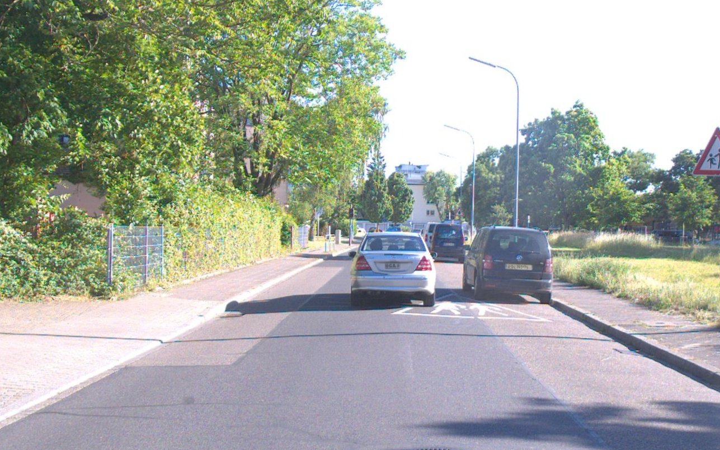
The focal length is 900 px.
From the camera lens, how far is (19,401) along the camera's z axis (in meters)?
8.54

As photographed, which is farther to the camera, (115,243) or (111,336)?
(115,243)

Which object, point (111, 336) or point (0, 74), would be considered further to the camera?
point (0, 74)

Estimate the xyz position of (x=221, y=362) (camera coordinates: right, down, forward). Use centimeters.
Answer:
(-166, 157, 1089)

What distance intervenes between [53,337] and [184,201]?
1108 centimetres

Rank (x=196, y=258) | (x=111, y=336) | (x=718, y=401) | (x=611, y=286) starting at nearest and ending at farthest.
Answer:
(x=718, y=401) → (x=111, y=336) → (x=611, y=286) → (x=196, y=258)

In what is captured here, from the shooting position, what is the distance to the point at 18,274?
16.8m

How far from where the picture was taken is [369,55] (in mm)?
39399

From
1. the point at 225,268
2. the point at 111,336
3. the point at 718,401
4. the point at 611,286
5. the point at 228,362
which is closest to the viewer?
the point at 718,401

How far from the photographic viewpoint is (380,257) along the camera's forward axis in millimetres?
16818

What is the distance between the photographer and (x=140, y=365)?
10875 millimetres

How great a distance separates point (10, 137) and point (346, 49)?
76.6 feet

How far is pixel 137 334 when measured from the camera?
535 inches

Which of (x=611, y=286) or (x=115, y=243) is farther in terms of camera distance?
(x=611, y=286)

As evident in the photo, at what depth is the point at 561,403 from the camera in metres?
8.35

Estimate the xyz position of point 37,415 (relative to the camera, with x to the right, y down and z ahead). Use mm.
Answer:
(-2820, 1588, 8016)

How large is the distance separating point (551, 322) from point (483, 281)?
3.94m

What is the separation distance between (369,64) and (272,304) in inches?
894

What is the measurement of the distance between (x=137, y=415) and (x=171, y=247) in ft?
47.9

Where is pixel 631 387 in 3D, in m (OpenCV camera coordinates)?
(2.82, 1.61, 9.28)

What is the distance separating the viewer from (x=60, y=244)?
17.2 m

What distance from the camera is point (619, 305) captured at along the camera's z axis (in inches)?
740

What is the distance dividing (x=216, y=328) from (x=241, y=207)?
57.5ft
